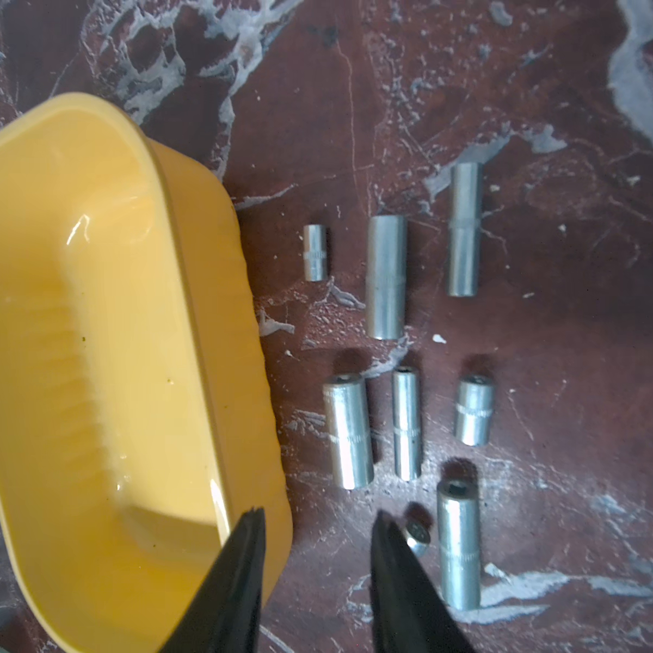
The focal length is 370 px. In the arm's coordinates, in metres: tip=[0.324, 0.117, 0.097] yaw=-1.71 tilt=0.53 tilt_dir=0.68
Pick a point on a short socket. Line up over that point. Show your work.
Short socket: pixel (345, 386)
Where the gripper would land: (388, 415)
Error right in the picture ≈ -0.015 m
Error up in the picture ≈ 0.016 m
Picture right, in the arm's axes = (cos(yaw), sin(yaw)) = (cos(-1.71), sin(-1.71)) = (-0.139, -0.990)
Picture up, in the arm's axes = (-sin(yaw), cos(yaw)) = (0.990, -0.139)
Move = error right * picture right + error up * picture up = -0.015 * (-0.139, -0.990) + 0.016 * (0.990, -0.139) = (0.018, 0.013) m
New position = tip + move = (0.324, 0.117) + (0.018, 0.013) = (0.342, 0.130) m
Distance to move = sqrt(0.018^2 + 0.013^2) = 0.022 m
Lined up before the move (within 0.02 m)? 0.022 >= 0.02, so no
